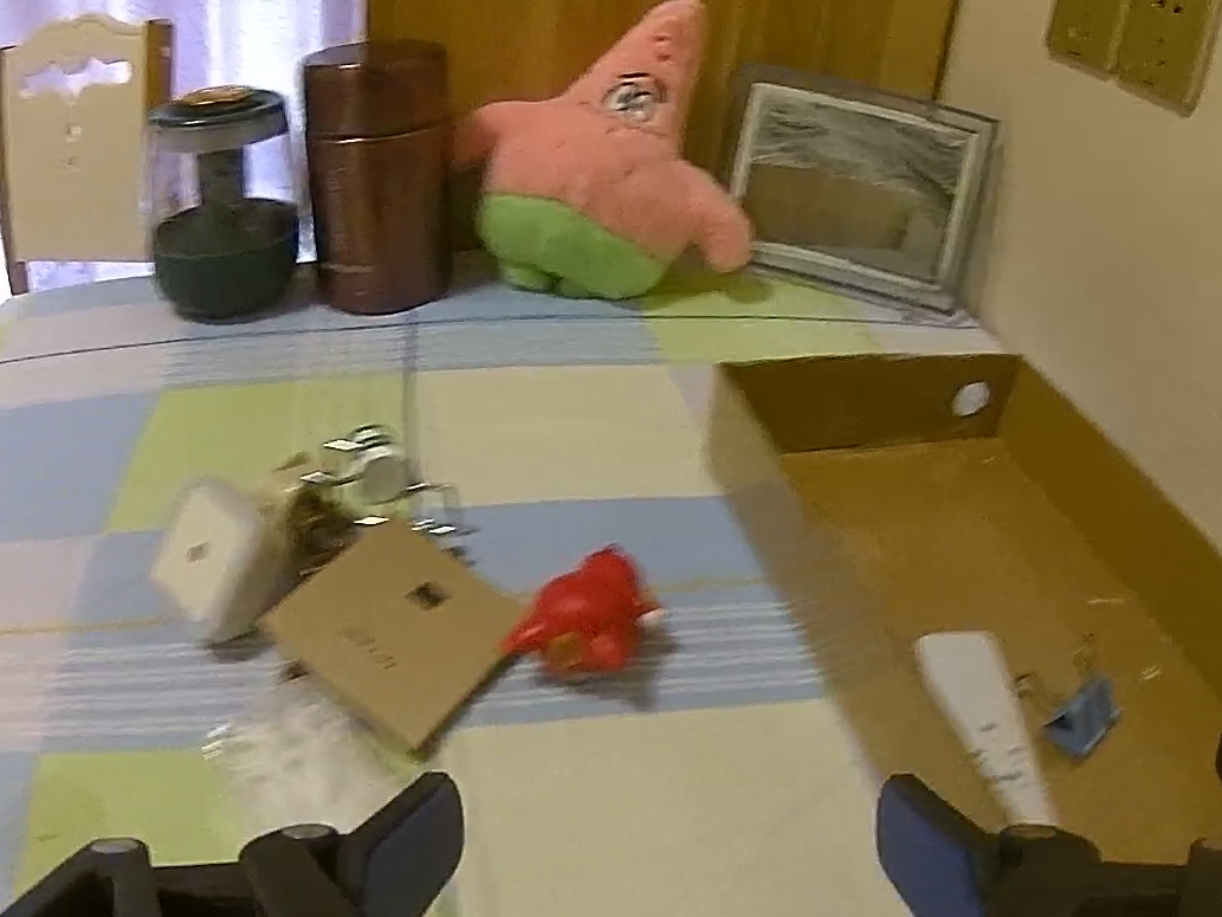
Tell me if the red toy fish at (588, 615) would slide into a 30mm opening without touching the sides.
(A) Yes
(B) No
B
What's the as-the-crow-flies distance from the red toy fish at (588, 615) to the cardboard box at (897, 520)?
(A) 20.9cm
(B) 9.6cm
A
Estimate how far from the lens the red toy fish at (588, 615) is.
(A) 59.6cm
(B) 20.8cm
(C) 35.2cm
C
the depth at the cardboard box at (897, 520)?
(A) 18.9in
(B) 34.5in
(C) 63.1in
A
